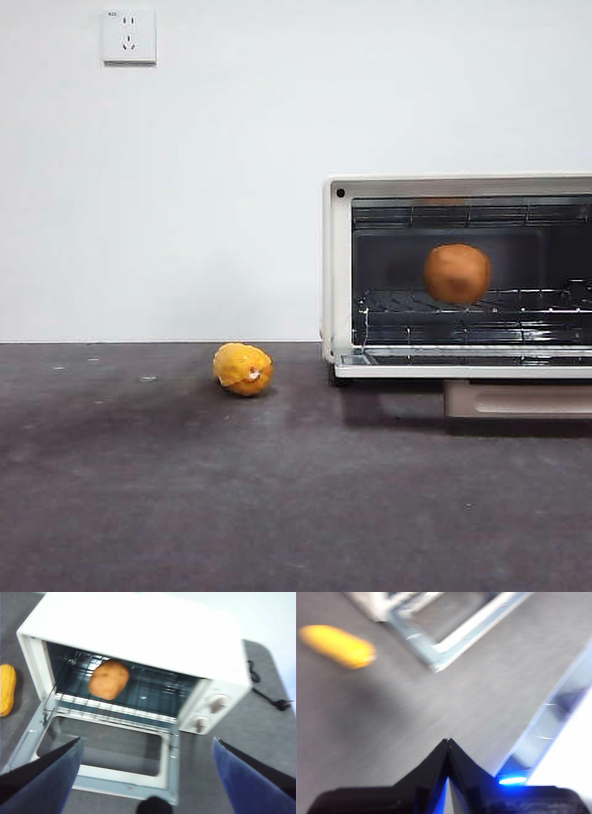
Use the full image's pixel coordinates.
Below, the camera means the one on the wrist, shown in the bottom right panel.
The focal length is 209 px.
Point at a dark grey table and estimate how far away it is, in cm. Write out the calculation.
Location: (389, 717)
Endpoints: (299, 703), (543, 703)
Span in the image = 543 - 299 = 244 px
Real span ≈ 46.3 cm
Distance from the camera = focal length * real span / span in the image = 209 * 46.3 / 244 = 39.7 cm
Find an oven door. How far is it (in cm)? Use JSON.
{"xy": [435, 661], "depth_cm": 38.1}
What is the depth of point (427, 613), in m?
0.463
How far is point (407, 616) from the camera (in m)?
0.414
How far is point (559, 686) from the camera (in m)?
0.456
